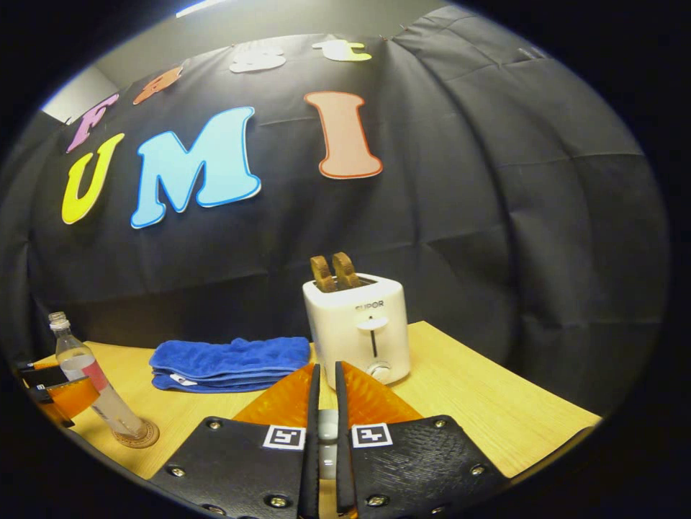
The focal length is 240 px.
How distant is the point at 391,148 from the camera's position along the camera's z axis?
0.526 metres

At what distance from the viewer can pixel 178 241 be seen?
40.0 centimetres

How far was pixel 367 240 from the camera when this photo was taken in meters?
0.515

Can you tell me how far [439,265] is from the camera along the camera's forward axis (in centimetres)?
52.8

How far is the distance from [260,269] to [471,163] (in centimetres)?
55.0

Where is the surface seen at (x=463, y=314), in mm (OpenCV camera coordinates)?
(293, 150, 506)

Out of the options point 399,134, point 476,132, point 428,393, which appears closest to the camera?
point 428,393

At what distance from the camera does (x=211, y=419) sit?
0.056 m

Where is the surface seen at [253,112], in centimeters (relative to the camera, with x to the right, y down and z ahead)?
(-21.7, -42.4, 43.7)

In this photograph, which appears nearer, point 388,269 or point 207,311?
point 207,311

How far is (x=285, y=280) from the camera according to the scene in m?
0.468

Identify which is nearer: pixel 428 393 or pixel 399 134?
pixel 428 393

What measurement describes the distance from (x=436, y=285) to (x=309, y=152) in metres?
0.460

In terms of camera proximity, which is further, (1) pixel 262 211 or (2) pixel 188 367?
(1) pixel 262 211

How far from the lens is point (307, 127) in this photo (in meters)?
0.468

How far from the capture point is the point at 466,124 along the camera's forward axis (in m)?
0.426

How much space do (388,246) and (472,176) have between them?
0.282 m

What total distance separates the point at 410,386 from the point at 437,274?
0.328 meters

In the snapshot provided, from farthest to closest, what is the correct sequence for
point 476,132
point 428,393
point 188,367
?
1. point 476,132
2. point 188,367
3. point 428,393

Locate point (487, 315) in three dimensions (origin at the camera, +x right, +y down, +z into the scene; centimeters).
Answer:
(34.8, 14.8, 47.2)

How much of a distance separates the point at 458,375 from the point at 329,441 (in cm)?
28.7

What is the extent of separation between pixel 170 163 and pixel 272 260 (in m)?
0.371

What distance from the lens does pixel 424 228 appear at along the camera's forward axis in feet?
1.750
